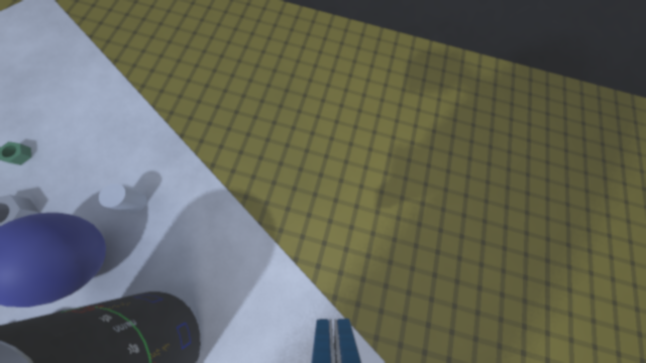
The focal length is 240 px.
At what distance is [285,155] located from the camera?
8.48 inches

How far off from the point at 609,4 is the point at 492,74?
19.2 centimetres

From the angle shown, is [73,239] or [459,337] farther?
[459,337]

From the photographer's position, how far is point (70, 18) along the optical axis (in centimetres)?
24.3

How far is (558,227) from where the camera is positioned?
0.211m

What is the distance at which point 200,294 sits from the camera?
0.180 meters

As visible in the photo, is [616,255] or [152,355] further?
[616,255]

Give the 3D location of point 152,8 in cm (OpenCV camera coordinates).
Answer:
(-17.6, -17.9, 25.4)

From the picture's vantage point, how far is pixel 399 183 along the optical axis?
0.703ft

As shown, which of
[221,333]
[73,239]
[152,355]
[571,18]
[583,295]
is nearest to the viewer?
[152,355]

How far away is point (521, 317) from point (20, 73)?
0.475m

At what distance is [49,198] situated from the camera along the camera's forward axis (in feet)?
0.633

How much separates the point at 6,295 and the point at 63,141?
0.132 meters

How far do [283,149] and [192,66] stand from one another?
0.125 m

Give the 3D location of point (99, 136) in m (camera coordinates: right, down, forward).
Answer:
(-0.192, -0.038, 0.210)

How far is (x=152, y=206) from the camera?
196 mm

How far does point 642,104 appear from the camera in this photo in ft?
0.837

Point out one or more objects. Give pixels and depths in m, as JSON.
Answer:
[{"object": "ball", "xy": [47, 258], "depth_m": 0.137}, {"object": "nut", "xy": [16, 208], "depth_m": 0.176}]
